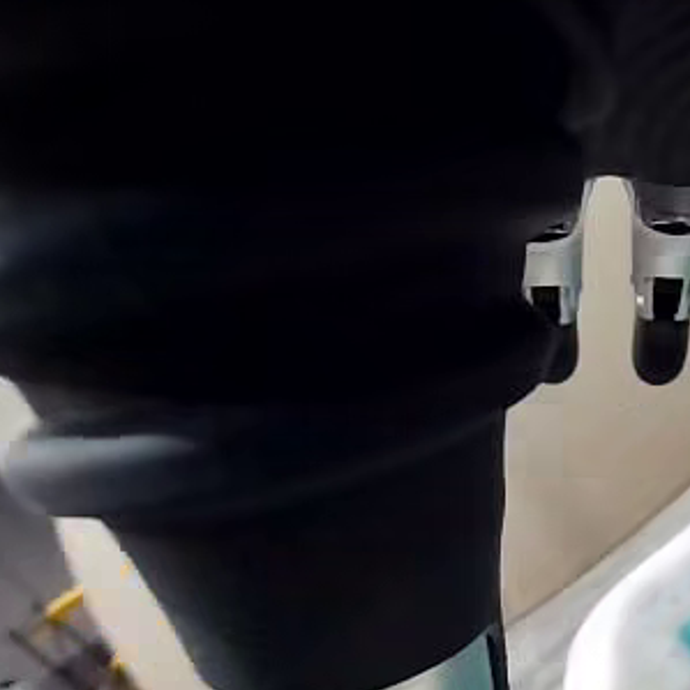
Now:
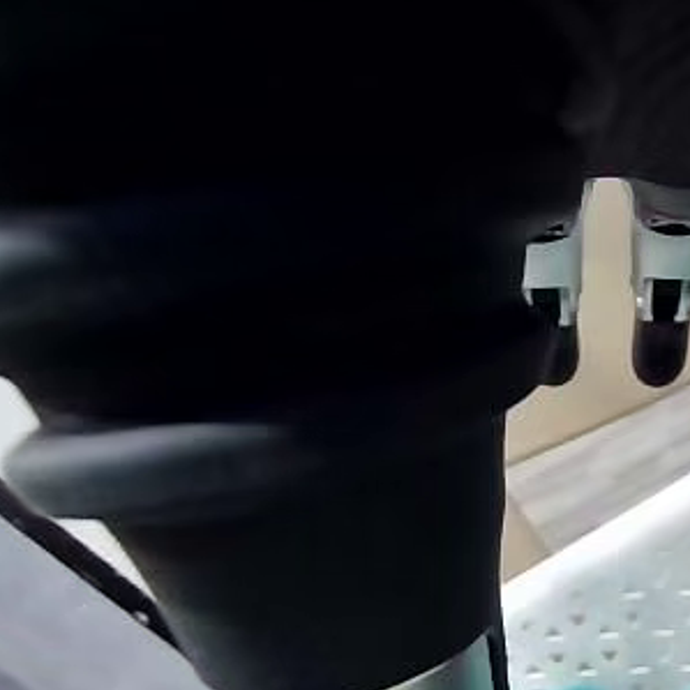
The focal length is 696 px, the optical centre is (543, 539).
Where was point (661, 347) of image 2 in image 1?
on the gripper
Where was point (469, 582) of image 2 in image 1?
on the gripper
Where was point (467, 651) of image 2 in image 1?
on the gripper
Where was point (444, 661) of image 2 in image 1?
on the gripper
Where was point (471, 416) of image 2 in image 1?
on the gripper
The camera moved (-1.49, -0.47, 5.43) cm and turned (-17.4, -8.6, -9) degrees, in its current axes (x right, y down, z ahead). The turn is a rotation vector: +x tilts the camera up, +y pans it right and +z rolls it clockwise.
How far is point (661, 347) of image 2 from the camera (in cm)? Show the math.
Match in image 1: it moves with the camera, so can't triangulate
Depth ~ 16.2 cm
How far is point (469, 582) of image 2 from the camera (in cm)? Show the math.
Match in image 1: it moves with the camera, so can't triangulate
Depth ~ 6.1 cm
